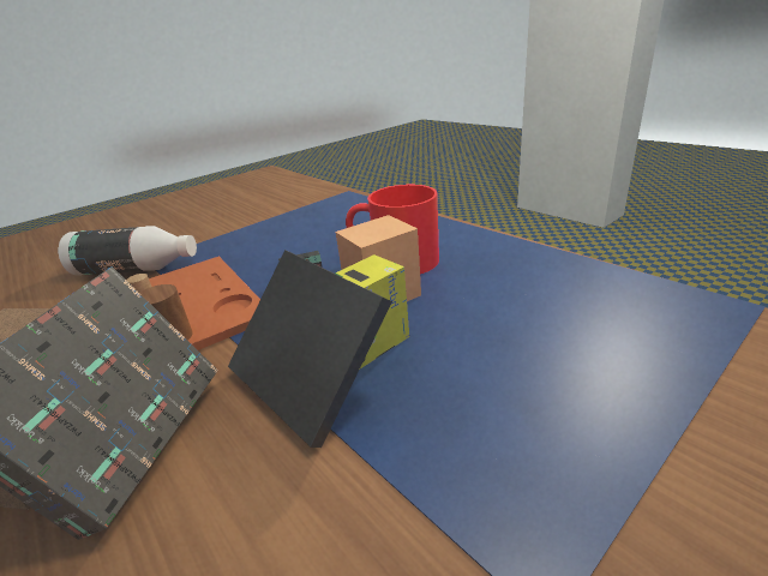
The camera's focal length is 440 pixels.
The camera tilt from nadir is 60 deg.
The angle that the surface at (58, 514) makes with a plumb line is 0 deg.
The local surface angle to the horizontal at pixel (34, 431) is 60 deg.
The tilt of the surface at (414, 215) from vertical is 0 deg.
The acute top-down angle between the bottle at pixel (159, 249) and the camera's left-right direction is 2 deg.
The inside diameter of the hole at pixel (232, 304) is 4.4 cm.
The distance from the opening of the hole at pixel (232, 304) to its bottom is 0.8 cm.
